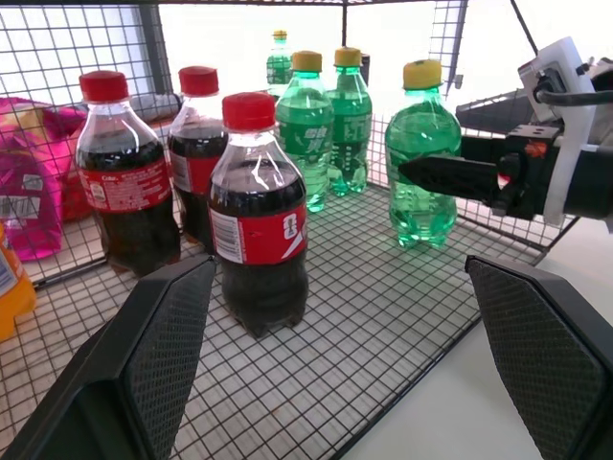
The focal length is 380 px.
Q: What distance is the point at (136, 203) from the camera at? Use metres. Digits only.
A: 0.274
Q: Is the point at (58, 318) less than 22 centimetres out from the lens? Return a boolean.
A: False
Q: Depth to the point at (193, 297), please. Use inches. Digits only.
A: 3.5
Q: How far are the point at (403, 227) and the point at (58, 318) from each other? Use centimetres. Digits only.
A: 28.8
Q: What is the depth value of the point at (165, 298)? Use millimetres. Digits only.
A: 74
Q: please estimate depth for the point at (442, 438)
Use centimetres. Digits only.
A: 20.3
